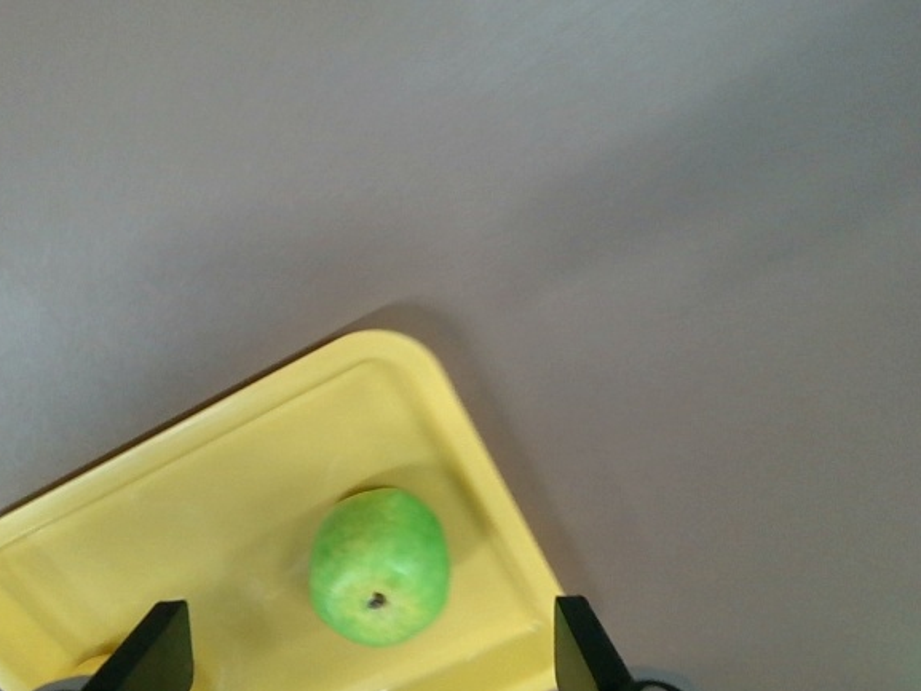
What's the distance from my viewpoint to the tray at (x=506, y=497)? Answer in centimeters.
33.4 centimeters.
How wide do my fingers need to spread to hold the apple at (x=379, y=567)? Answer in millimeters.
74 millimeters.
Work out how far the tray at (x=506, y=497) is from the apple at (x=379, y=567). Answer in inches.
3.1 inches.
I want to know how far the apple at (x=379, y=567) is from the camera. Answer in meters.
0.303 meters.
